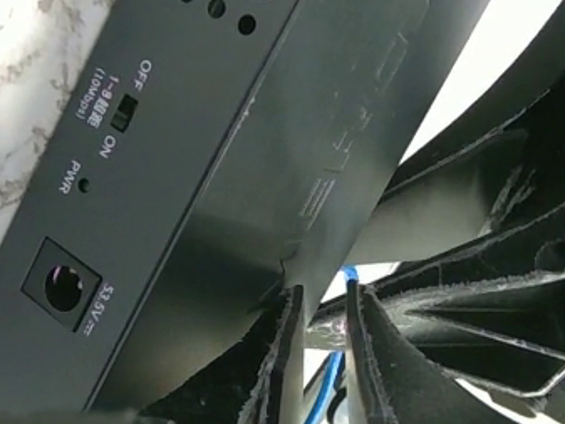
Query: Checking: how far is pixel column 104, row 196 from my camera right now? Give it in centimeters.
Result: About 9.2 cm
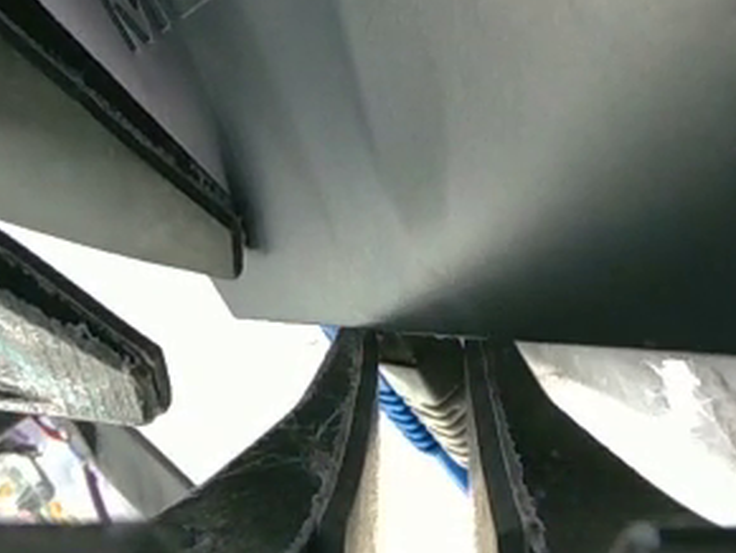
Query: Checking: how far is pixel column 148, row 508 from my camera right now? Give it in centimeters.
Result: About 54.6 cm
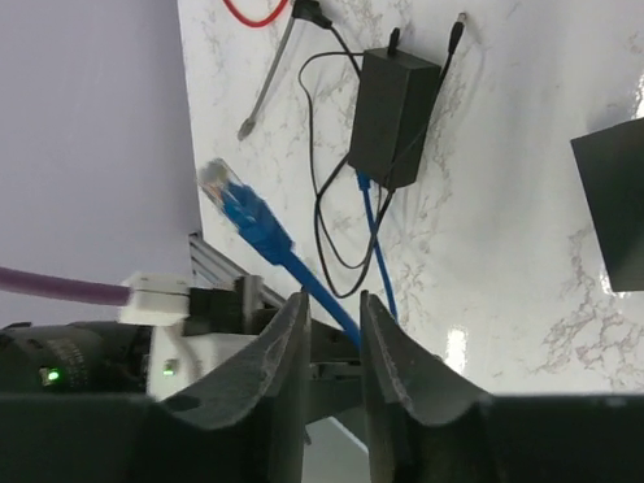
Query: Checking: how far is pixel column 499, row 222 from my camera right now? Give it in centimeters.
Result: About 39.5 cm
